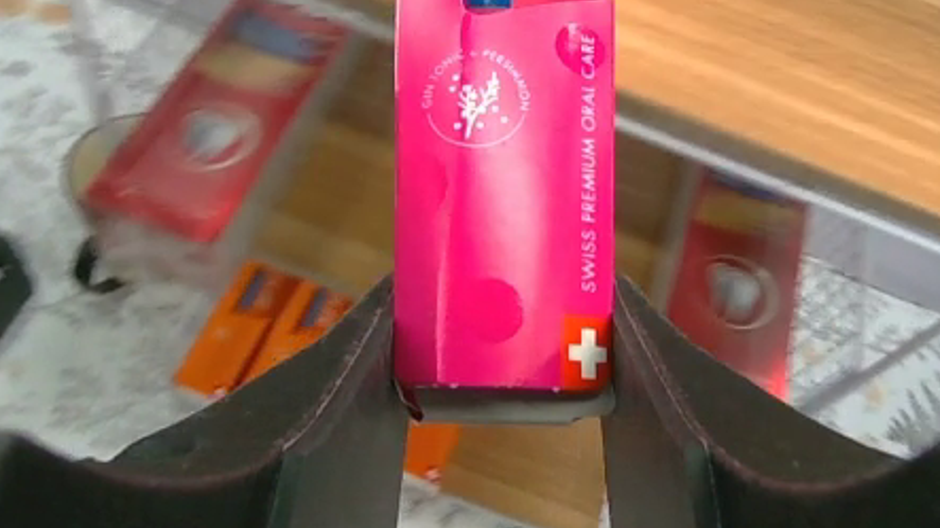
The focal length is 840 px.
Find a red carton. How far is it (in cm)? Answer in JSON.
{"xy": [737, 253], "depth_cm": 35.7}
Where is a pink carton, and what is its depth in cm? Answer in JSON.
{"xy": [501, 9], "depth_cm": 13.3}
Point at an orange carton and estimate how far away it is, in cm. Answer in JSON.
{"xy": [219, 359], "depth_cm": 52.8}
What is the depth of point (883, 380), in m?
0.688
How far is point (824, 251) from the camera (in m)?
0.740
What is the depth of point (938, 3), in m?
0.285
